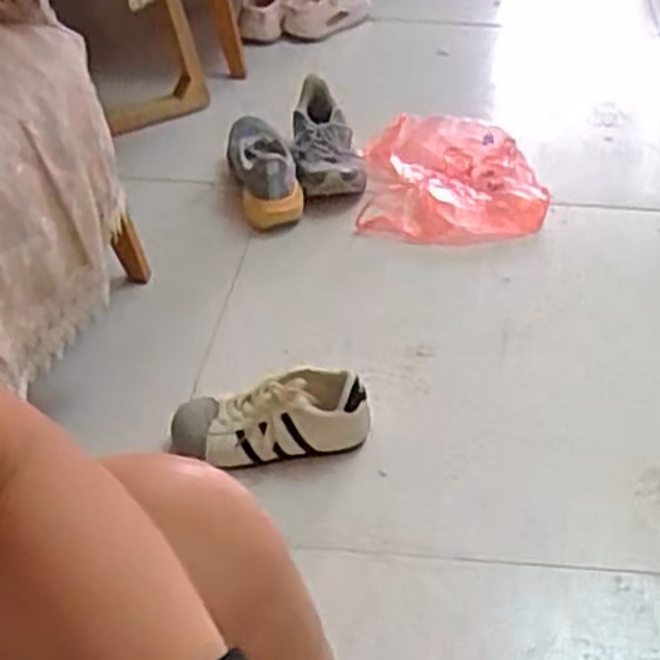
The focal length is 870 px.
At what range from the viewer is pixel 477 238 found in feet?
4.641

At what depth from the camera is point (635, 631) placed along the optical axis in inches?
34.80

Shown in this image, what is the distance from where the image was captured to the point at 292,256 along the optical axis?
1443 millimetres

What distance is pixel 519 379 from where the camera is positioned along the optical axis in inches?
46.25

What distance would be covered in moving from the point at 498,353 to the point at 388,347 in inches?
6.16

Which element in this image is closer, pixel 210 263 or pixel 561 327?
pixel 561 327

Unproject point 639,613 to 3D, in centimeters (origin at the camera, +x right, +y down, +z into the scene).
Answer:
(33.9, 30.9, 90.2)

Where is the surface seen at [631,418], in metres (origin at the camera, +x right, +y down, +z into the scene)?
(0.397, 0.116, 1.115)

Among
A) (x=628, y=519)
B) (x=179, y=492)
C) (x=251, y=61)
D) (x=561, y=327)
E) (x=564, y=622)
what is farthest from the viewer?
(x=251, y=61)

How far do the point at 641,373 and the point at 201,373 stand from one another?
0.659 metres

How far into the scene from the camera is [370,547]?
0.989 m

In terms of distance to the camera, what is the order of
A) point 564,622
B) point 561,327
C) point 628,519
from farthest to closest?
point 561,327 → point 628,519 → point 564,622

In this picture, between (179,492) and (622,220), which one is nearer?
(179,492)

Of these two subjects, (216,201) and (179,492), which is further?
(216,201)

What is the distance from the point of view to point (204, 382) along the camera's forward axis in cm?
135.9

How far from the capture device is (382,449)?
110.5 cm

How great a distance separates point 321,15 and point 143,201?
781 millimetres

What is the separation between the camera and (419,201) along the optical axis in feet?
4.697

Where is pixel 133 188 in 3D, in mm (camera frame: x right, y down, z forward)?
(-326, -233, 1548)

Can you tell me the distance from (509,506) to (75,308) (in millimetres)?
571

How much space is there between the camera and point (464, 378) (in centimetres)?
119.6

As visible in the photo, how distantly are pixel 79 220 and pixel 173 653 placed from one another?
864 millimetres

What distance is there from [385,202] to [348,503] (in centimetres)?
57.9
